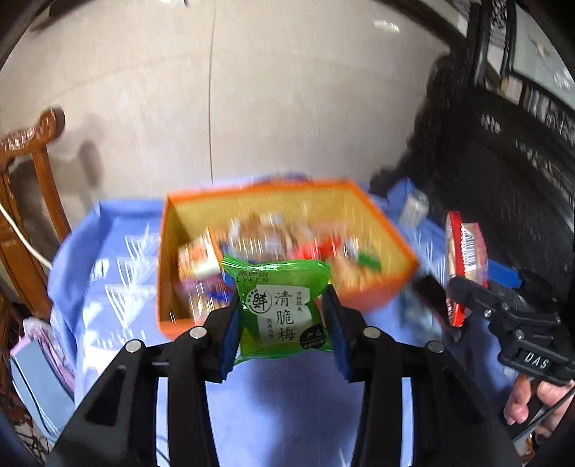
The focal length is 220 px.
Q: I'd like the distance from the camera to the point at x=111, y=249.
A: ~35.1 cm
Q: Verify: the point at x=324, y=64 has smaller depth from the camera than the point at x=124, y=322. Answer yes or no.
A: no
Q: Find the distance between the point at x=314, y=380 and the camera.
A: ~25.3 cm
Q: What's the distance from my viewpoint to the point at x=257, y=411?
A: ~21.4 cm
Q: the camera and the point at x=466, y=245 less than 23 cm apart? Answer yes or no.
A: yes
Q: I'd like the distance from the camera to the point at x=287, y=365.
A: ~26.5 cm
Q: Estimate the true distance between the point at x=314, y=380 and the point at x=111, y=249.
A: ~44.1 cm
